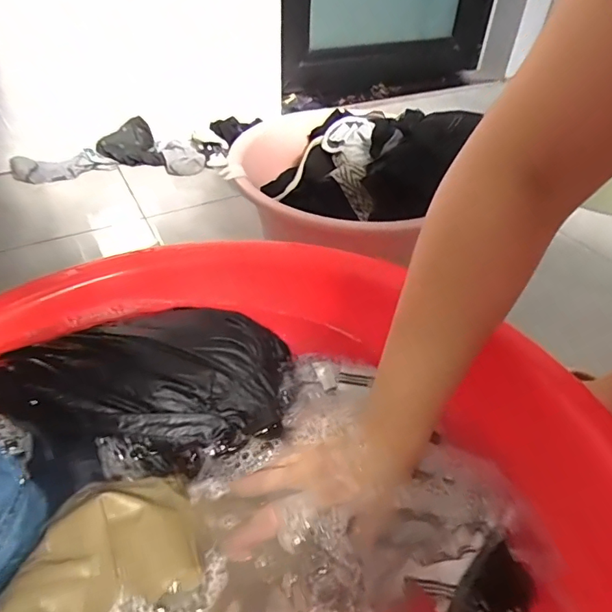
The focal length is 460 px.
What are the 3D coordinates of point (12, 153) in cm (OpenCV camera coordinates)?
(-50.9, -26.5, 79.6)

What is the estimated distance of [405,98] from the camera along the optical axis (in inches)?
45.91

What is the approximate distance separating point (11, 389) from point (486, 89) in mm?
1309

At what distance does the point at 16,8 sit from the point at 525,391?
0.819 meters

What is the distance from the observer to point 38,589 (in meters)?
0.227

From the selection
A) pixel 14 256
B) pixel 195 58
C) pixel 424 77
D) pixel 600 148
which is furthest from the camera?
pixel 424 77

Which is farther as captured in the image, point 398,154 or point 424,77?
point 424,77

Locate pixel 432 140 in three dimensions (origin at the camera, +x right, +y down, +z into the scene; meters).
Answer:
(0.156, -0.204, 0.567)

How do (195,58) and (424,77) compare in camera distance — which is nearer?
(195,58)

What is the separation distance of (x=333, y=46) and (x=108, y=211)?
71.1cm

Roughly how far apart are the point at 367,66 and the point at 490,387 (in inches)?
42.91

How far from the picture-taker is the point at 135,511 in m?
0.272

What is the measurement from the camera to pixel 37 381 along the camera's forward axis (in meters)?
0.316

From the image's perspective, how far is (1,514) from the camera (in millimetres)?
265

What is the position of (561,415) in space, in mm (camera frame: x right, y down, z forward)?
(181, 78, 328)

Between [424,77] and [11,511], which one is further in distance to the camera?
[424,77]

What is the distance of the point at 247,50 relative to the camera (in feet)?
3.156

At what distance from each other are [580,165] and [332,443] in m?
0.227

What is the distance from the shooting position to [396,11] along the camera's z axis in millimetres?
1169

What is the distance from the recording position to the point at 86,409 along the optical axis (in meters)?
0.312

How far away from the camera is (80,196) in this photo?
2.624 feet

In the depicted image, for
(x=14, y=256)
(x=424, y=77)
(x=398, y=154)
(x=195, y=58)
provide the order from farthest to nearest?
(x=424, y=77)
(x=195, y=58)
(x=14, y=256)
(x=398, y=154)

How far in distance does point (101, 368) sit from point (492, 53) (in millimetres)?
1423
